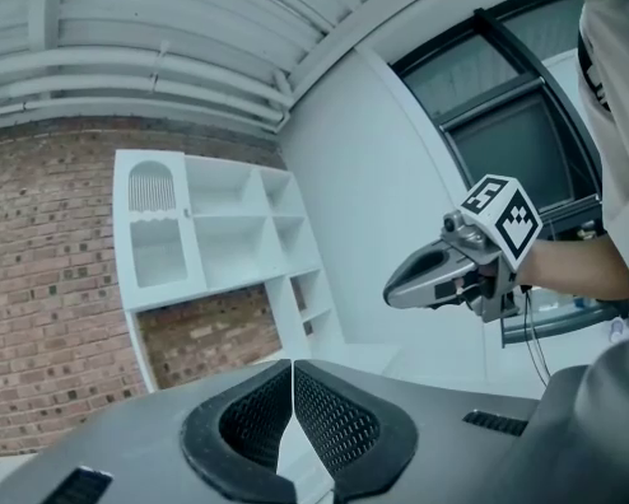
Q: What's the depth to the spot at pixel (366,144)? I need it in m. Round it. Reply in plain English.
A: 1.2 m, roughly.
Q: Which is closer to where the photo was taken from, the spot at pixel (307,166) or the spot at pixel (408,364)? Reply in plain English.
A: The nearer one is the spot at pixel (408,364).
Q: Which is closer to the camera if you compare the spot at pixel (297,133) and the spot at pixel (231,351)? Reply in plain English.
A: The spot at pixel (231,351) is nearer.
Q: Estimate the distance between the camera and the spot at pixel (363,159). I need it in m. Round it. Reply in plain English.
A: Looks like 1.2 m.
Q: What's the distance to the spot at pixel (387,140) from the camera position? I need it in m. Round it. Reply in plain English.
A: 1.1 m from the camera.
